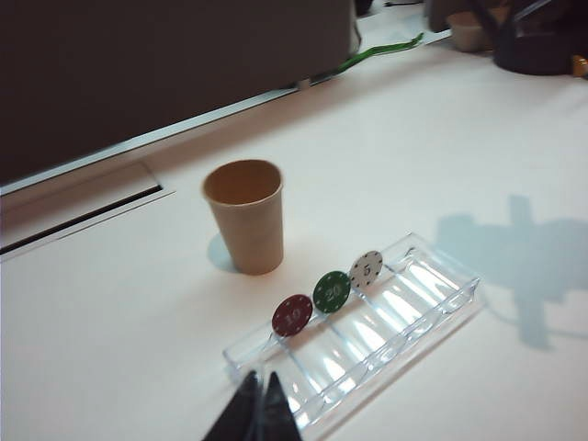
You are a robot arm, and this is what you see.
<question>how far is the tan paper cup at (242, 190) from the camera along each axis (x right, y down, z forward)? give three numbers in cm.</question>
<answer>[-5.9, -3.1, 41.1]</answer>
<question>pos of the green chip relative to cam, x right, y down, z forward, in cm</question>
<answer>[2.5, 5.7, 35.0]</answer>
